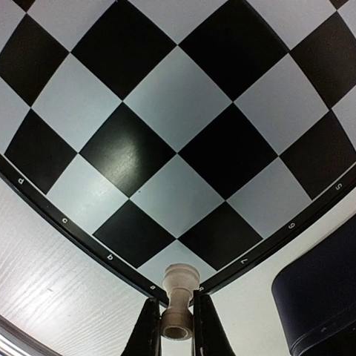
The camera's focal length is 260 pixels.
### Which is the more faraway one, point 115,286 or the board @ 169,148?
point 115,286

### How much more distant than point 255,10 is point 106,153? I need it in centimeters. Number only.
2.6

### Tell me the distance between the camera and the dark blue tray @ 346,297. I need it in centimeters. Number only.
10.3

### Check whether the distance from the camera to point 220,31 exceeds 4 centimeters. True or false?
True.

### Point 17,92 — depth? I need it in centimeters. Number only.
9.7

### Find out if point 243,148 is farther than 7 centimeters from the camera
True or false?
True.

### i need the depth for point 260,62
I need it in centimeters. Number only.
9.1

